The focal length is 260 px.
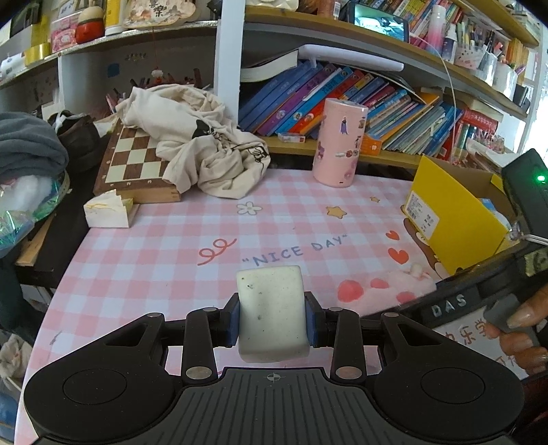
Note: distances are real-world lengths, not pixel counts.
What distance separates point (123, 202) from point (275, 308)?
0.327 m

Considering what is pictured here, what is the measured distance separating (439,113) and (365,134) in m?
0.267

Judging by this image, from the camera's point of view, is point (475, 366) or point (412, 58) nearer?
point (475, 366)

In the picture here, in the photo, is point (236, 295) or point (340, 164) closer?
point (236, 295)

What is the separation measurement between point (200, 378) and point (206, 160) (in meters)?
0.371

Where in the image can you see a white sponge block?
[270, 311]

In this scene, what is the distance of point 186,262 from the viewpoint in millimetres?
294

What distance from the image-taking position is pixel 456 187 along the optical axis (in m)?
0.299

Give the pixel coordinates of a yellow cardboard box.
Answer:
(449, 218)

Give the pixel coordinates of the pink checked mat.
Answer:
(171, 260)

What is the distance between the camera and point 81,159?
333 mm

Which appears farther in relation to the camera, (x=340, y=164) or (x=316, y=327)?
(x=340, y=164)

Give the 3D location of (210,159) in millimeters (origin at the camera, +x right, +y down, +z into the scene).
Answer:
(-103, -123, 388)

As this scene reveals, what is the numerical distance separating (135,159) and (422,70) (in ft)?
2.659

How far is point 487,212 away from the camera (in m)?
0.242

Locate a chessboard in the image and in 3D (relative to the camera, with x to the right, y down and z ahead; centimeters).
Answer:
[133, 161], at (-22.8, -12.0, 35.5)

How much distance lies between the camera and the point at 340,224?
0.386 m

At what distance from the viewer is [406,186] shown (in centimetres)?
53.9

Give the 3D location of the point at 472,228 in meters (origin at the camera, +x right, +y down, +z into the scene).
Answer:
(0.265, -0.010, 0.270)

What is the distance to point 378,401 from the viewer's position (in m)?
0.048

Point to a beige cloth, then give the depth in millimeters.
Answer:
[205, 136], 373 millimeters

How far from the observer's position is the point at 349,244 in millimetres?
350

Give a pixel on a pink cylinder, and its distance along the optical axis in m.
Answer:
[339, 143], 0.427 m
